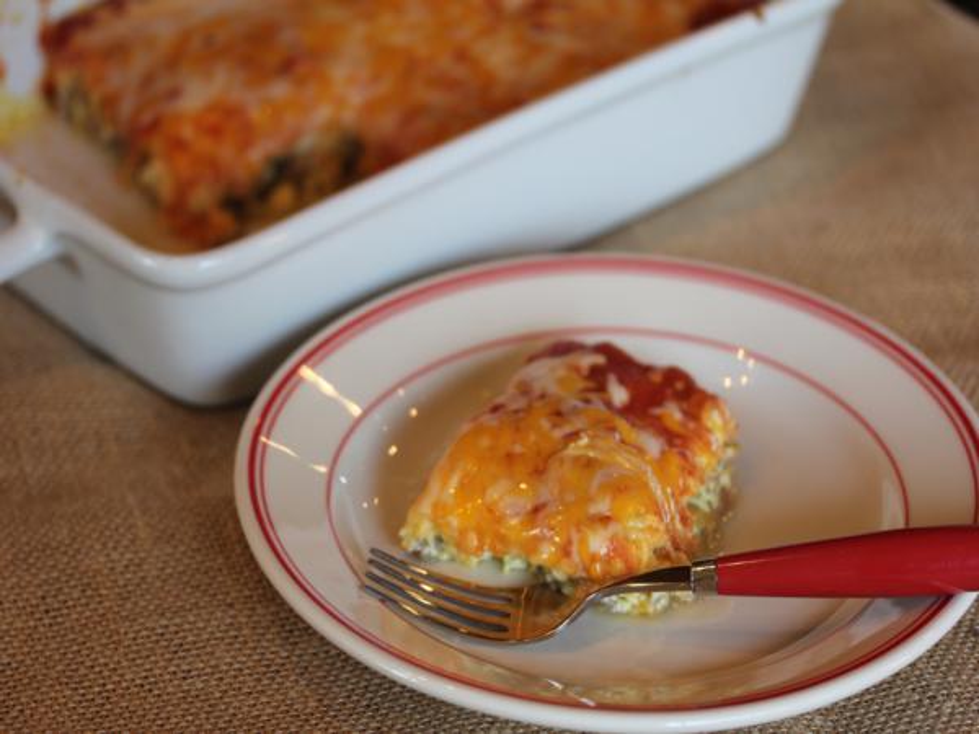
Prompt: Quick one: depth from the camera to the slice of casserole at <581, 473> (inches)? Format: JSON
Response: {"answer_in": 23.8}

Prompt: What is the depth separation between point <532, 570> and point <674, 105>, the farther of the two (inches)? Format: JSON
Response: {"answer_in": 7.6}

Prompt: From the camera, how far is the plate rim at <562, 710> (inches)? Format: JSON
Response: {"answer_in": 21.1}

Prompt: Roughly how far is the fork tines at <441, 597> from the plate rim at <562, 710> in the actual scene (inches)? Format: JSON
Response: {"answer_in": 2.9}

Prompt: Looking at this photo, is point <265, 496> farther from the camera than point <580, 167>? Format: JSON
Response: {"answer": false}

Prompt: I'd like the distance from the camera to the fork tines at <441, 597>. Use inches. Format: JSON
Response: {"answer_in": 23.5}

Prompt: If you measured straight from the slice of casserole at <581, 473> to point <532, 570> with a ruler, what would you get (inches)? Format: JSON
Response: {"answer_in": 1.4}

